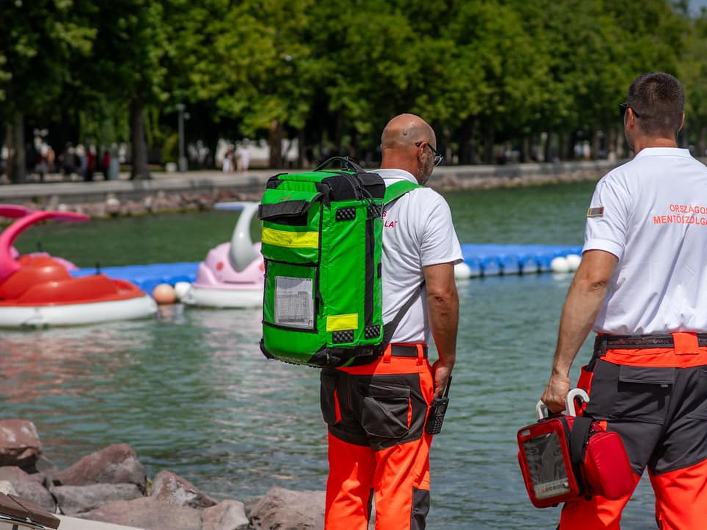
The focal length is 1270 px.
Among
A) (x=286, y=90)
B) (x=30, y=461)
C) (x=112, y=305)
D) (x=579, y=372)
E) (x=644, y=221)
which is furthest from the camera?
(x=286, y=90)

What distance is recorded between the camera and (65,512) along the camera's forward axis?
845cm

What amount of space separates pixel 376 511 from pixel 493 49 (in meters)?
68.9

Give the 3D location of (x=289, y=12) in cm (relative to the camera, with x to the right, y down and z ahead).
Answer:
(-321, -1275, 6417)

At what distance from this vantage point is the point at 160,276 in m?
22.1

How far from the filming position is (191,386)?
14069 mm

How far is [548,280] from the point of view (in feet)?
80.0

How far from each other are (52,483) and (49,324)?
364 inches

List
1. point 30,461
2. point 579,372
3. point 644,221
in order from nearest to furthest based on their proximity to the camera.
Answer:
1. point 644,221
2. point 30,461
3. point 579,372

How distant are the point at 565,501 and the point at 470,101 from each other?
6615 centimetres

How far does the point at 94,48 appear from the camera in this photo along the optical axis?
157 feet

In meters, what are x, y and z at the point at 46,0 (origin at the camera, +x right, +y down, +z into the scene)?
(-10.58, -9.11, 44.05)

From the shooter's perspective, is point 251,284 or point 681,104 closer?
point 681,104

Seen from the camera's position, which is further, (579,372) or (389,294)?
(579,372)

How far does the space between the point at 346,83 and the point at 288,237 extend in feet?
207

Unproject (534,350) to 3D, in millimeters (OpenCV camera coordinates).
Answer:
(2326, 1094, 16302)

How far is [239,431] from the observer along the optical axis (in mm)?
11532

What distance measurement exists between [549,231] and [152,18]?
18714 millimetres

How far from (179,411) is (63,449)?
1.86m

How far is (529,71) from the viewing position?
3051 inches

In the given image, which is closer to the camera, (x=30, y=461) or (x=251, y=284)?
(x=30, y=461)

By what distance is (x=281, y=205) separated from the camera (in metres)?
5.08

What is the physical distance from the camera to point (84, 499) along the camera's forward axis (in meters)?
8.65
